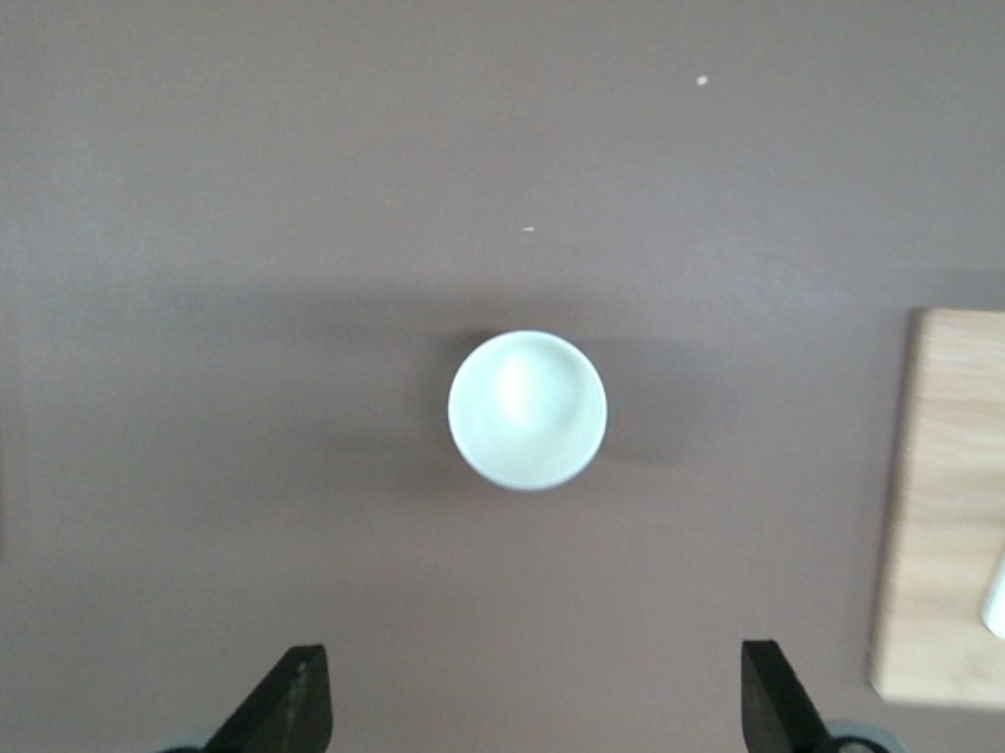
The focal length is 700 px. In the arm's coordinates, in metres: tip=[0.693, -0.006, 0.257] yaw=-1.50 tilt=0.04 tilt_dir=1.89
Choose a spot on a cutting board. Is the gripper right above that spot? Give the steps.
Cutting board: pixel (984, 371)
Where the gripper would land: (569, 477)
Gap right in the picture ≈ 0.232 m
Gap up in the picture ≈ 0.045 m
Picture right, in the arm's axes = (cos(yaw), sin(yaw)) = (cos(-1.50), sin(-1.50)) = (0.071, -0.997)
Picture up, in the arm's axes = (-sin(yaw), cos(yaw)) = (0.997, 0.071)
Move = gap right × picture right + gap up × picture up = 0.232 × (0.071, -0.997) + 0.045 × (0.997, 0.071) = (0.061, -0.228) m
Goal = tip + move = (0.693, -0.006) + (0.061, -0.228) = (0.754, -0.234) m
Length of the move = √(0.061² + (-0.228)²) = 0.236 m
Lined up (within 0.02 m)? 0.236 ≥ 0.02, so no
